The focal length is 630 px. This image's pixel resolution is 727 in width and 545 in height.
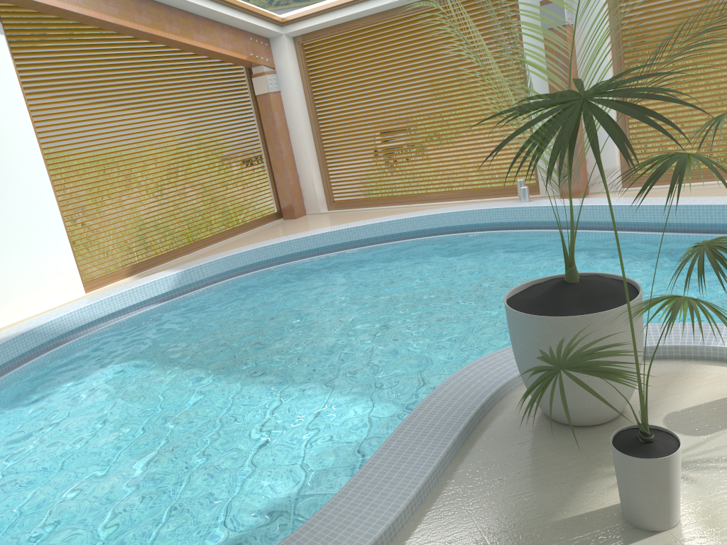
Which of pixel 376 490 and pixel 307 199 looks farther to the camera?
pixel 307 199

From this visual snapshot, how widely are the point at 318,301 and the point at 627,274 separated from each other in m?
3.17

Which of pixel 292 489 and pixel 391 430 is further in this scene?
pixel 391 430

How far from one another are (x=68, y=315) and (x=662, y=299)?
6.63m

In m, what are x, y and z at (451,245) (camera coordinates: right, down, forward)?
(1.15, -0.35, 8.27)

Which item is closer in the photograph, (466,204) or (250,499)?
(250,499)

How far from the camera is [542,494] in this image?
8.87 ft

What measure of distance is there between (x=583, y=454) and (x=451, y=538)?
80cm

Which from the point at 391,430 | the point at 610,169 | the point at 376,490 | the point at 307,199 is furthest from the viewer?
the point at 307,199

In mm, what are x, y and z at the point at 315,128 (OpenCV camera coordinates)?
(-834, -2513, 10951)

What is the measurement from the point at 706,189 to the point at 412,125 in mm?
4465

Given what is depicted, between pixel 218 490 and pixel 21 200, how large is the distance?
5.48 meters

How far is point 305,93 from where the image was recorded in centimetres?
1083

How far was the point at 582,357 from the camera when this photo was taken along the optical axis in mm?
2208

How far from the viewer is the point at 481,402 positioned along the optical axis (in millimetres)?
3417

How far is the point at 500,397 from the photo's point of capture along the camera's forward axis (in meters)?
3.56

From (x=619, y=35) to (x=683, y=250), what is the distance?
3.23 meters

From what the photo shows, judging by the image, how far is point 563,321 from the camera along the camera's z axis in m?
2.88

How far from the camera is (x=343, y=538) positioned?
100 inches

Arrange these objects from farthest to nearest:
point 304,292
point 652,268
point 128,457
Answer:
point 304,292, point 652,268, point 128,457

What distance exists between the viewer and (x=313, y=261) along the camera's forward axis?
8.88 metres

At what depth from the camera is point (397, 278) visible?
7259 millimetres

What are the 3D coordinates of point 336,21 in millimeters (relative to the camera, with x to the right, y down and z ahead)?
(-432, -3963, 9942)
